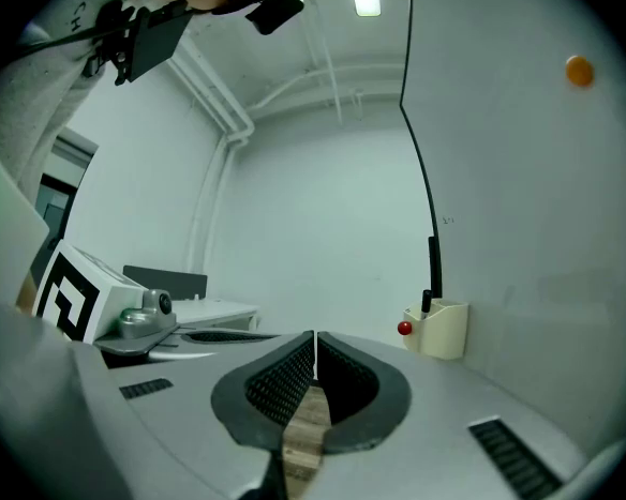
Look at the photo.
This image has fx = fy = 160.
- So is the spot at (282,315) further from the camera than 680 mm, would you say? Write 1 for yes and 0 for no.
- 1
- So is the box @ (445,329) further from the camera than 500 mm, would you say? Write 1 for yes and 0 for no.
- 0
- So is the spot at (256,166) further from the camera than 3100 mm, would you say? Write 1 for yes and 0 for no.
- 0
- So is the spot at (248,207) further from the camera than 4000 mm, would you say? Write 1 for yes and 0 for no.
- 0
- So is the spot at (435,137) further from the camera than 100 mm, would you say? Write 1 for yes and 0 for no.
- 1
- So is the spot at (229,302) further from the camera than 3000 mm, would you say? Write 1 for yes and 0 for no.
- 0
